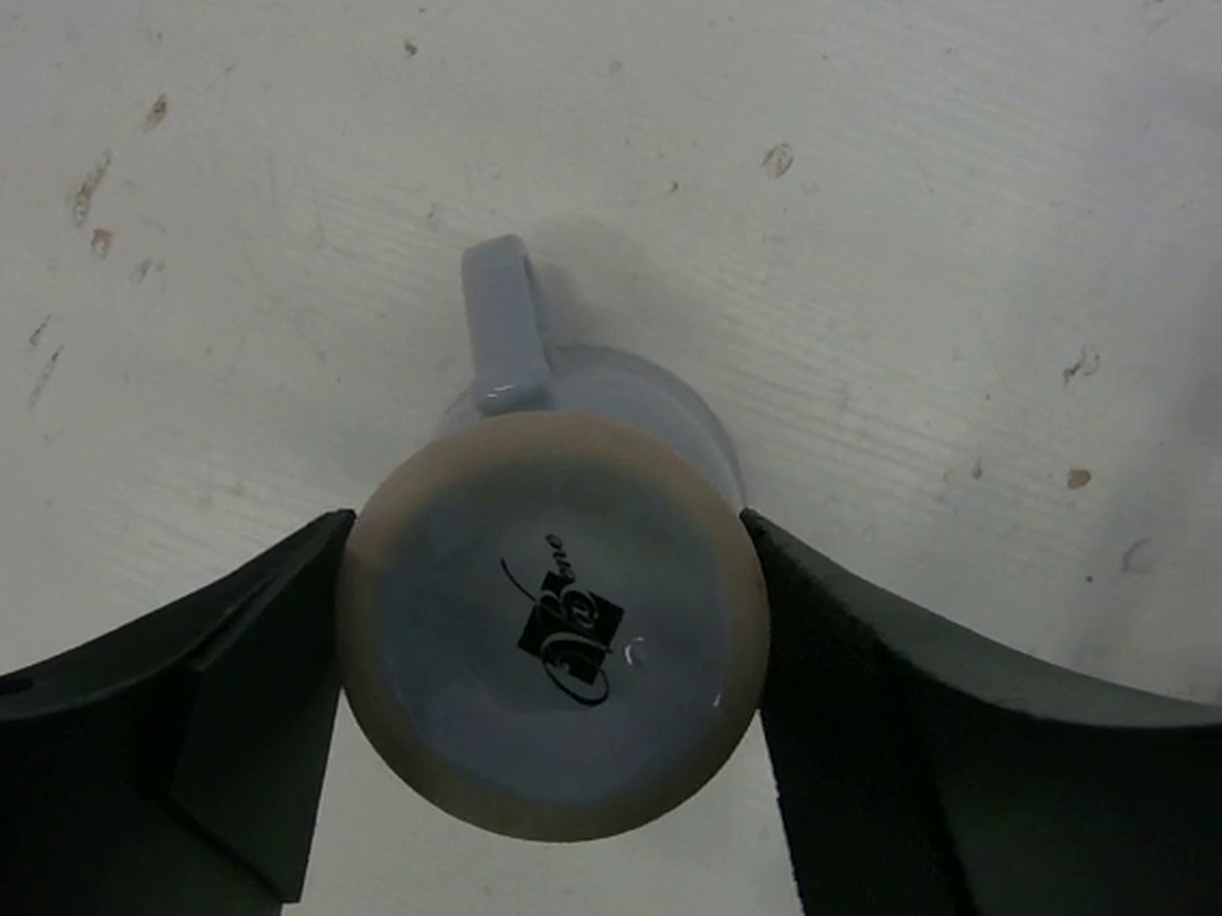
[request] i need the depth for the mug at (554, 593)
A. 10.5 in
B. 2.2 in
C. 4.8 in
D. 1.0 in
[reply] C
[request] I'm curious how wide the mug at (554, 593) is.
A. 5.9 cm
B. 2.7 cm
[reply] A
